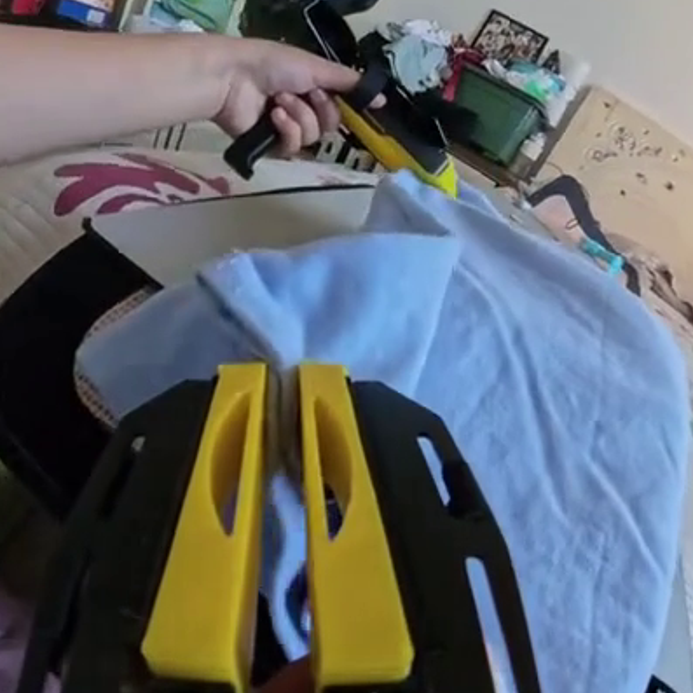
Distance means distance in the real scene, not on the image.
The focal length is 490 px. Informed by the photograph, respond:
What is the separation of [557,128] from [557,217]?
81.9 centimetres

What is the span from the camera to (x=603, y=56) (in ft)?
7.034

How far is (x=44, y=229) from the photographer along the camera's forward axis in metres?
0.319

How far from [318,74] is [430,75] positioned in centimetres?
216.2

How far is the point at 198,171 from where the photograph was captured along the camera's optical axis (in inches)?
17.30

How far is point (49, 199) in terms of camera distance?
1.091ft

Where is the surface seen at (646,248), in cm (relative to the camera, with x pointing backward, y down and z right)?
(-214.7, -47.4, 144.8)

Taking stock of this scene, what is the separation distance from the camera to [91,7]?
1.616 meters

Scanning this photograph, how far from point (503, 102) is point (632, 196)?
764 mm

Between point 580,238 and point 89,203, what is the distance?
1.713 metres

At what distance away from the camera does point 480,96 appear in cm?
213.3

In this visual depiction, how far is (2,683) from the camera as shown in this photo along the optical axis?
0.277 metres

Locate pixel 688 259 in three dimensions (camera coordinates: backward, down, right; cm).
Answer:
(-207.9, -42.8, 165.2)

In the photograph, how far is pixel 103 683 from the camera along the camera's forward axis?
49mm

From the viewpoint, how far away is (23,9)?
157.9cm

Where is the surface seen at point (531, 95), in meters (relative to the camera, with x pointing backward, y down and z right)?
(-2.015, -1.122, 0.853)
